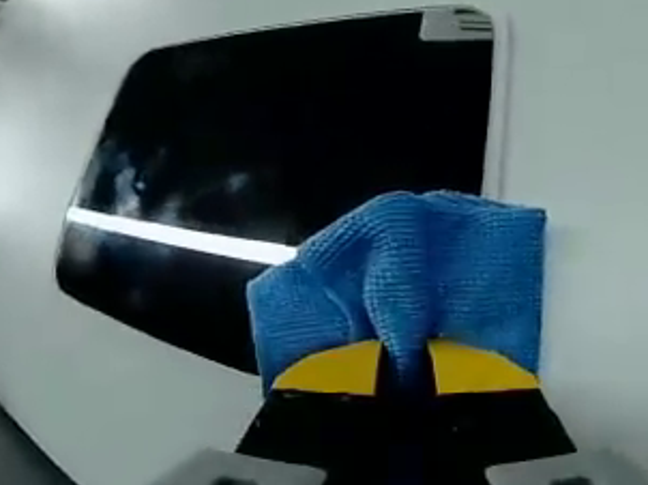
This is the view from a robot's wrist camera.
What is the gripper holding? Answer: A blue cloth
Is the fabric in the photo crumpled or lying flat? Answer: Crumpled
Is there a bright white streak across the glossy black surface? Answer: Yes, there is
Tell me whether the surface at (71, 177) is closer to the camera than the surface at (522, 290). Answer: Nope
